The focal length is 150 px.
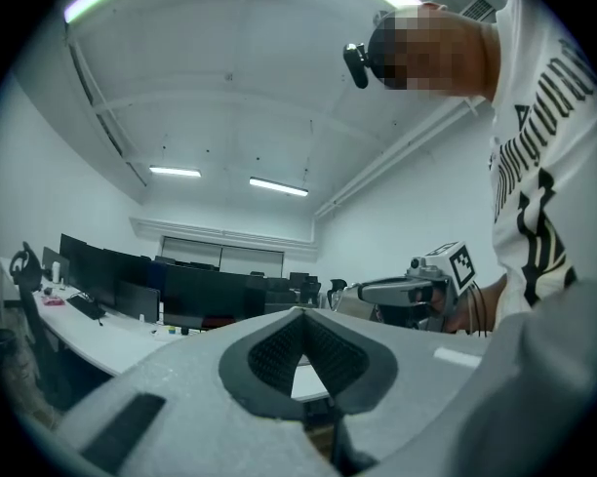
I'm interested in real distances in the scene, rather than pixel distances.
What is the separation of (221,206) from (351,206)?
11.080 ft

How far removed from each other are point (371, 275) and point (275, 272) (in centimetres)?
265.1

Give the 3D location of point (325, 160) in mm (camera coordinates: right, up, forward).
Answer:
(544, 1608, 2786)

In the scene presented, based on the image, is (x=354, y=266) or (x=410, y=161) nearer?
(x=410, y=161)

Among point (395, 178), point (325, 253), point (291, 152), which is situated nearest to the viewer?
point (395, 178)

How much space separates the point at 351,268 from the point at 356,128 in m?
2.620

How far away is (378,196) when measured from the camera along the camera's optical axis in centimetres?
250.3

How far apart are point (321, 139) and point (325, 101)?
0.691 meters

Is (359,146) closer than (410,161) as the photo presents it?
No

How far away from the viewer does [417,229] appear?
1702 millimetres

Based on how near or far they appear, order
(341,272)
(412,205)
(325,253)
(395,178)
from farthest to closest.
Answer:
(325,253) → (341,272) → (395,178) → (412,205)

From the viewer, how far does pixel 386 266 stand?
2.139 meters

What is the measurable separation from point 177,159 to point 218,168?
1044mm

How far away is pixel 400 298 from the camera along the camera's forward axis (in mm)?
156

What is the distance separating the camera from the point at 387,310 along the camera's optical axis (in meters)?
0.179

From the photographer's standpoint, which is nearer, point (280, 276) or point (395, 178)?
point (395, 178)

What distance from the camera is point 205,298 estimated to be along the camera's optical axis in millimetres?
749

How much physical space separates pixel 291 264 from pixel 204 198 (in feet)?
10.287

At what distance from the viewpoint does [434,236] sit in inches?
57.66

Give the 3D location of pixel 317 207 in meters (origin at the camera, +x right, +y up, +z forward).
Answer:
(0.563, 0.932, 4.291)

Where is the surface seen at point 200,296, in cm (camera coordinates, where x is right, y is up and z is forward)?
(-57.3, -33.6, 74.1)

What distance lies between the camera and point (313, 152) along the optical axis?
2.618 m

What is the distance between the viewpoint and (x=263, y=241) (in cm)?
376.6
